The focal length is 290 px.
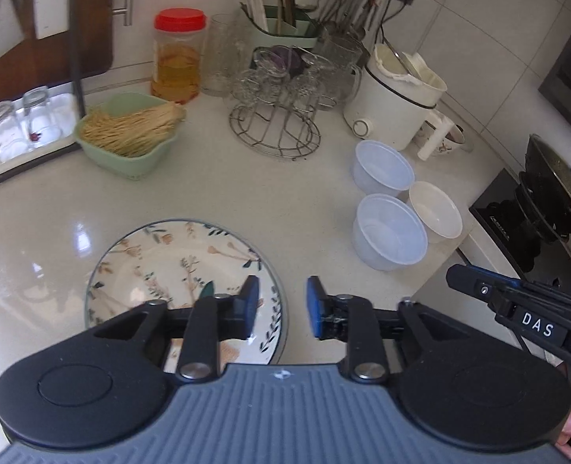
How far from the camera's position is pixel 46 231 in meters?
0.276

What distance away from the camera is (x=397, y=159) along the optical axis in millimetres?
508

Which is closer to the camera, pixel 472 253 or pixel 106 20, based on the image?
pixel 106 20

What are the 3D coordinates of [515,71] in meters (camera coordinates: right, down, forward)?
(0.801, -0.537, 0.669)

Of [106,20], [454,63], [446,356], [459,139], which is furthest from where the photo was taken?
[454,63]

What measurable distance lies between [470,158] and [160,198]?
2.695ft

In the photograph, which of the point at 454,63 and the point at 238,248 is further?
the point at 454,63

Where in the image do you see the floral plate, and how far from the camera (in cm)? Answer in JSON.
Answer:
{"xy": [158, 258], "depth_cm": 28.4}

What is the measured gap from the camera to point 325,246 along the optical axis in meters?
0.394

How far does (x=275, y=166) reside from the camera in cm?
45.4

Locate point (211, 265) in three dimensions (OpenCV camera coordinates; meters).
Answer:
(-0.076, 0.035, 0.299)

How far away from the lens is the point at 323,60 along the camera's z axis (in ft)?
1.515

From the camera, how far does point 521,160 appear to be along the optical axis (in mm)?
788

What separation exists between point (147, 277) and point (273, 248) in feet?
0.521

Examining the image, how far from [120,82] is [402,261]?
594 mm

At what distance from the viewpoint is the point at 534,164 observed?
0.517 metres

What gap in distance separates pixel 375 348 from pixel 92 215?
1.187ft

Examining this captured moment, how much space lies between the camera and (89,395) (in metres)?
0.045
